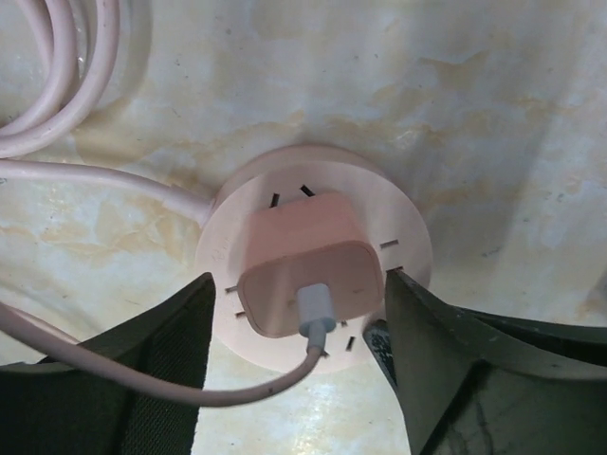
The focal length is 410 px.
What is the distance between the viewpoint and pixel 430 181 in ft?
0.623

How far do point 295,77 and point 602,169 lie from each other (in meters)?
0.154

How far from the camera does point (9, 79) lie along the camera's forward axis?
15.7 centimetres

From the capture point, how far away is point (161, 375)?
87 millimetres

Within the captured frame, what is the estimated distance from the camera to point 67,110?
156 mm

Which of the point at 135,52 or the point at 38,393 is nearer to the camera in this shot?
the point at 38,393

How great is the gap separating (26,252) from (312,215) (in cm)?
13.7

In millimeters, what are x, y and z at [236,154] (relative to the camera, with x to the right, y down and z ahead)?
(-29, -31, 176)

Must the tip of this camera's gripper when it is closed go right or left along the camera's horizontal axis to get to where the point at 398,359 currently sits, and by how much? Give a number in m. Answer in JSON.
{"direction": "right", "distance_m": 0.030}

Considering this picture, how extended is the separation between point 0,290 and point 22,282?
0.012 metres

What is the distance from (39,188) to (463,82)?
18.7 cm

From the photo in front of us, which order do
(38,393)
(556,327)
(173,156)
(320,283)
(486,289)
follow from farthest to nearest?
(486,289), (173,156), (556,327), (320,283), (38,393)

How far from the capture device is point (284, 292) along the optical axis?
12.2 centimetres

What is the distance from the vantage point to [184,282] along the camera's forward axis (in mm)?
197

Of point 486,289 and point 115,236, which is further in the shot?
point 486,289

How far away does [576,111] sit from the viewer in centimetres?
18.4

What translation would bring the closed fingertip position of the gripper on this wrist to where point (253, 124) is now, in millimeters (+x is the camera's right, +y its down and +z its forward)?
(-21, -63, 23)

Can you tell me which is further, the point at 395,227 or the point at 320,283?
the point at 395,227

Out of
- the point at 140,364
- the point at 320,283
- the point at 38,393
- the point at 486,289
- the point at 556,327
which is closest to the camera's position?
the point at 38,393

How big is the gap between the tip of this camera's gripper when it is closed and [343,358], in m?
0.060

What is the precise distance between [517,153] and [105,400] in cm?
19.1

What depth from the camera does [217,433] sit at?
0.236m

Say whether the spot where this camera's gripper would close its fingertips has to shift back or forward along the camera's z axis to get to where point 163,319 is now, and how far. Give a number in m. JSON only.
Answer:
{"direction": "back", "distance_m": 0.053}

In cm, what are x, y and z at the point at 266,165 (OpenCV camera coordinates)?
(-1.5, -2.4, 15.9)

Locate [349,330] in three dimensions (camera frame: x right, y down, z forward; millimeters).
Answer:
(20, 45, 179)

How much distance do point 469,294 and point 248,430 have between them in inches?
5.81

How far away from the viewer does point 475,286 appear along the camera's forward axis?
215 mm
